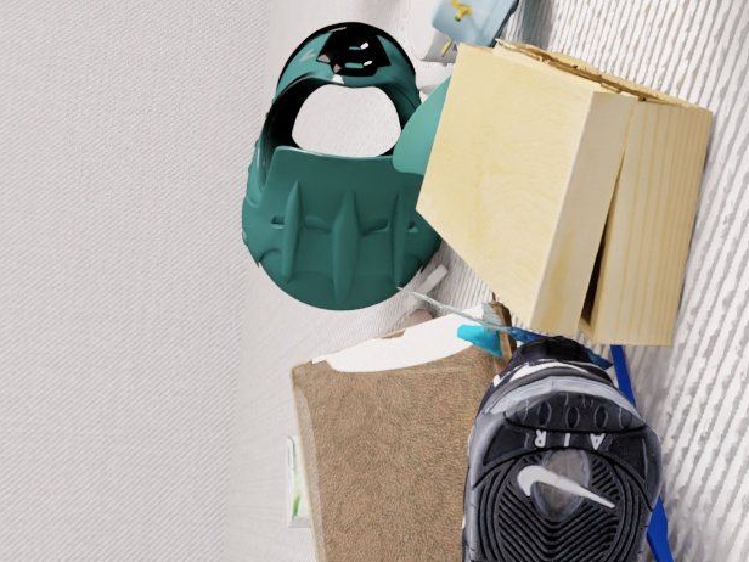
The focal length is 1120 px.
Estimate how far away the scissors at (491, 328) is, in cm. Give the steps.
Edges: (411, 292), (604, 368)
Physical size parallel to the image plane: about 11.4 cm
Size in the image = sqrt((604 - 411)^2 + (368 - 292)^2) = 207 px
Distance from the camera = focal length * physical size / size in the image = 1120 * 11.4 / 207 = 61.7 cm
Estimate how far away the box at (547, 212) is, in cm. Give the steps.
Edges: (427, 163), (693, 225)
Physical size parallel to the image plane: about 15.9 cm
Size in the image = sqrt((693 - 427)^2 + (225 - 163)^2) = 273 px
Distance from the camera = focal length * physical size / size in the image = 1120 * 15.9 / 273 = 65.2 cm
